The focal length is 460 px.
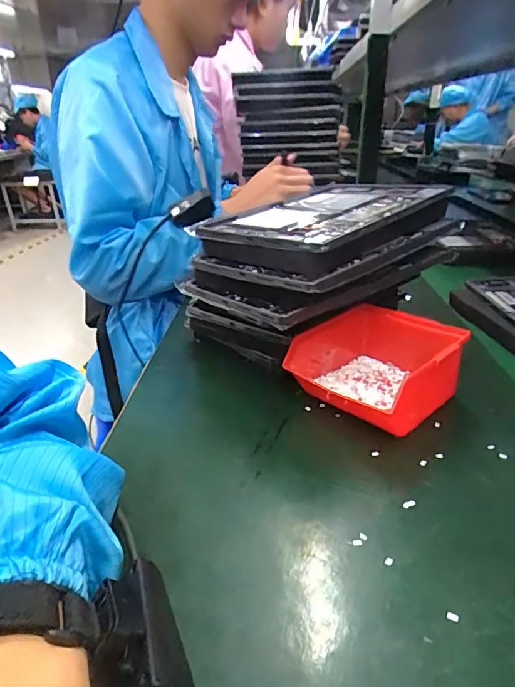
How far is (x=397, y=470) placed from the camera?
0.368 metres

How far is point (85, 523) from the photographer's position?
0.236 metres

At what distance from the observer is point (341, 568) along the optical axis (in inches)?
11.45

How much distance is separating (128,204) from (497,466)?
0.592 meters

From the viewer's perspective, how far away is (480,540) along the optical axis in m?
0.308

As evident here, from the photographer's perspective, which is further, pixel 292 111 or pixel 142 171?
pixel 292 111

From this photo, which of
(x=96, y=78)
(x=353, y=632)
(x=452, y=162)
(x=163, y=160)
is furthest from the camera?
(x=452, y=162)

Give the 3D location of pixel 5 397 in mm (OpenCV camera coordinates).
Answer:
(-150, 32, 277)

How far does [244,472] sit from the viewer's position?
37.3cm

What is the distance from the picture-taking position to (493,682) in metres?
0.231

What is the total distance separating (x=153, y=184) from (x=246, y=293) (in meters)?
0.406

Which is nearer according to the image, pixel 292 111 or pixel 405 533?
pixel 405 533

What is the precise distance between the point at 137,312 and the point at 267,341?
0.430 metres

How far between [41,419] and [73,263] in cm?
44.9

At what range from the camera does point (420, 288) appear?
0.685m

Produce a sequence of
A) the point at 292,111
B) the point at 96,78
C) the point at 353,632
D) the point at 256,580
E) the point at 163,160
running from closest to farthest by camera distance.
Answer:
the point at 353,632 → the point at 256,580 → the point at 96,78 → the point at 163,160 → the point at 292,111

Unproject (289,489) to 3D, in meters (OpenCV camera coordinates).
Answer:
(0.025, 0.112, 0.358)

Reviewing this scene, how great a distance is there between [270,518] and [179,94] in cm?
76.0

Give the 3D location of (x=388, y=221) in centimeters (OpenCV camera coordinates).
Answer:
(12.5, -11.6, 44.2)

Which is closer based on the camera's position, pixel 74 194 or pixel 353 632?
pixel 353 632

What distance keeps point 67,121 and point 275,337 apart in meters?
0.475

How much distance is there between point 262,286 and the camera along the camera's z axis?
41.4 cm

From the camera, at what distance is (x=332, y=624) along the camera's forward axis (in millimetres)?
260
